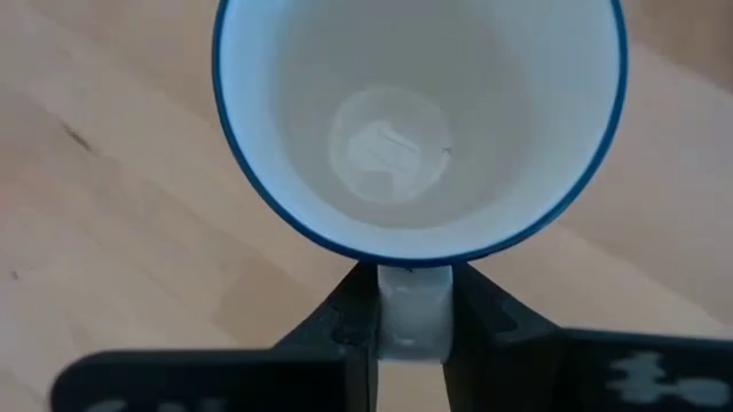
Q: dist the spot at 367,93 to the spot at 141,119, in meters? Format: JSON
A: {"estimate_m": 0.158}
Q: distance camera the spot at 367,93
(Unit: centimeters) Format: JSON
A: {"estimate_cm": 11.4}
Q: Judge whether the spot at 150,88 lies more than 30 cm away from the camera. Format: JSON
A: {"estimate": false}
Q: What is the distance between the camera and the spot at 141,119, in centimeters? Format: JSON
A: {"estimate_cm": 20.7}
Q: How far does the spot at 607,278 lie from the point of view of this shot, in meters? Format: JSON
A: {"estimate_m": 0.175}
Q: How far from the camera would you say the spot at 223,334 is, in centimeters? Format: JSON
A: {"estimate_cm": 19.9}
